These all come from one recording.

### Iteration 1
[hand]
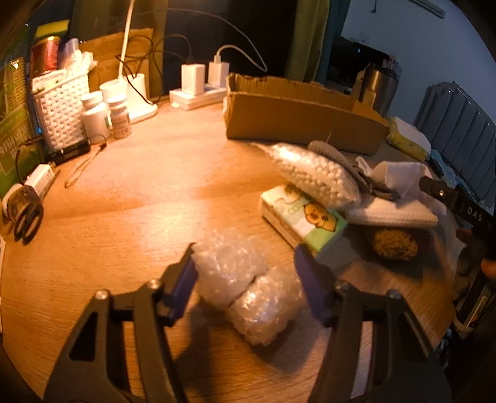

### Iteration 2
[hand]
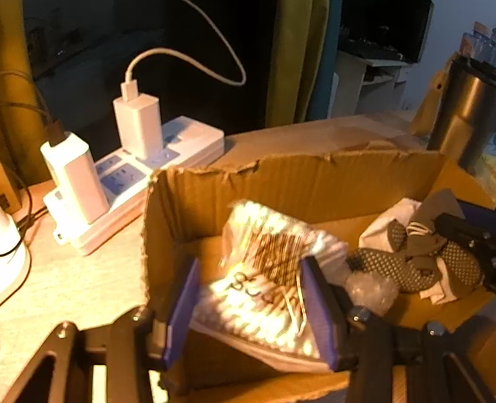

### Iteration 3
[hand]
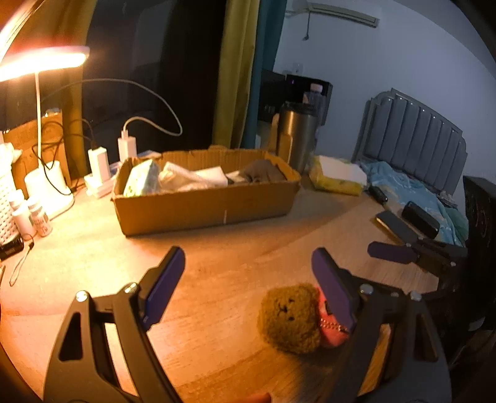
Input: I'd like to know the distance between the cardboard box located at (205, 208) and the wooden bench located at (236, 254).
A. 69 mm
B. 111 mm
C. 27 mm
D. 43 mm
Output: A. 69 mm
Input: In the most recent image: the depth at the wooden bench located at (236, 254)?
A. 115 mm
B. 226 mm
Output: B. 226 mm
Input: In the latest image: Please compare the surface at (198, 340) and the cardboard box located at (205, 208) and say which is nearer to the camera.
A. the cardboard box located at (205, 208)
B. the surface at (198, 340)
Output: B. the surface at (198, 340)
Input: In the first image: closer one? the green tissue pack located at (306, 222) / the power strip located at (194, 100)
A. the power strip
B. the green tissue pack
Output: B. the green tissue pack
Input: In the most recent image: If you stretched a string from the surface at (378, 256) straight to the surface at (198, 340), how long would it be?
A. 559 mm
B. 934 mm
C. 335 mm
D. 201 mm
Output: D. 201 mm
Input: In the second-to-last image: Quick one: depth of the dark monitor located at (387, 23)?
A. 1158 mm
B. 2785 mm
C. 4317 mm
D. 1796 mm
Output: A. 1158 mm
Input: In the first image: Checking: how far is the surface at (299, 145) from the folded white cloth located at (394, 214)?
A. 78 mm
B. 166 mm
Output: B. 166 mm
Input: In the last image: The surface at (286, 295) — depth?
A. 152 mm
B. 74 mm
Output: A. 152 mm
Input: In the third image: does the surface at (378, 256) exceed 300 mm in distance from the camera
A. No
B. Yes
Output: A. No
